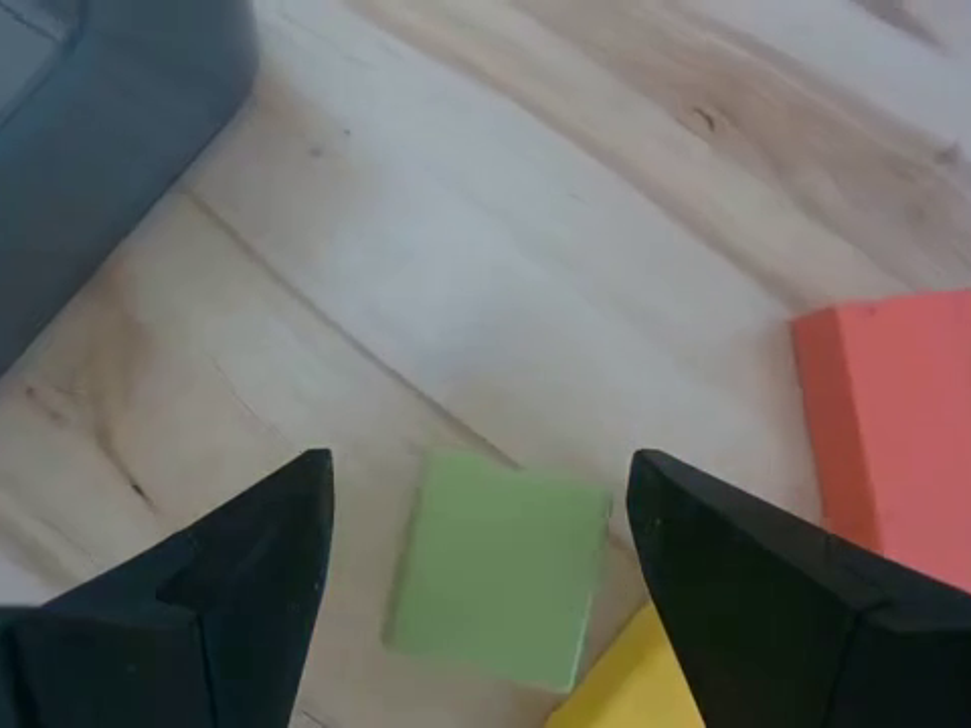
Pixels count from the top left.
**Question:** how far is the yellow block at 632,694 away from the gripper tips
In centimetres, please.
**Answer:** approximately 4.6 centimetres

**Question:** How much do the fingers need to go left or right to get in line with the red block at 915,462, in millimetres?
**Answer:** 78 millimetres right

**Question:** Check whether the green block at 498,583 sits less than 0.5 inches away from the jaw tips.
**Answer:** nope

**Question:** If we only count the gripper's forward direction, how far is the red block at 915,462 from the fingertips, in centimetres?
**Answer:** approximately 0.8 centimetres

